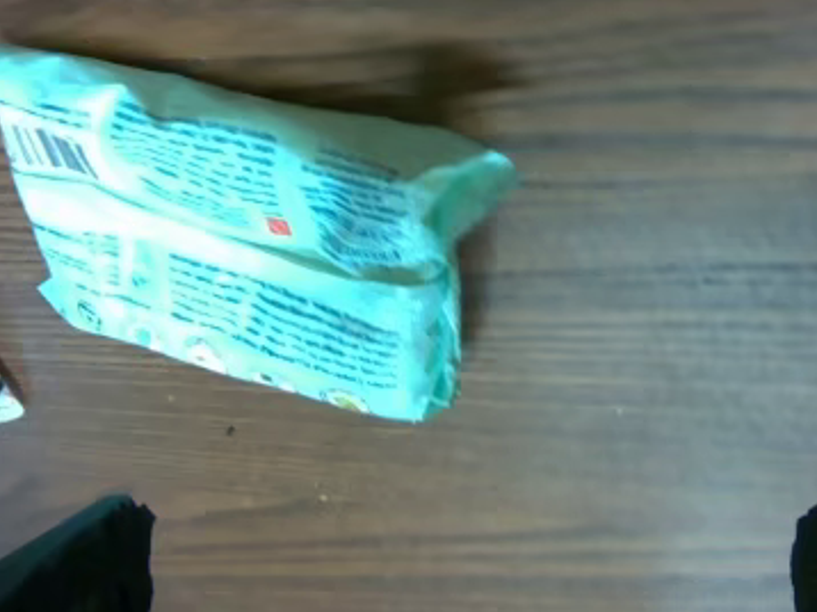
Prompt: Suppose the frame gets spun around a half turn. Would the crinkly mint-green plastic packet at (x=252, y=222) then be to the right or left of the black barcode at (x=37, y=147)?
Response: Left

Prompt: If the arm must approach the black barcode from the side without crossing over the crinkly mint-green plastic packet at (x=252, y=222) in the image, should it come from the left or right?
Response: Left

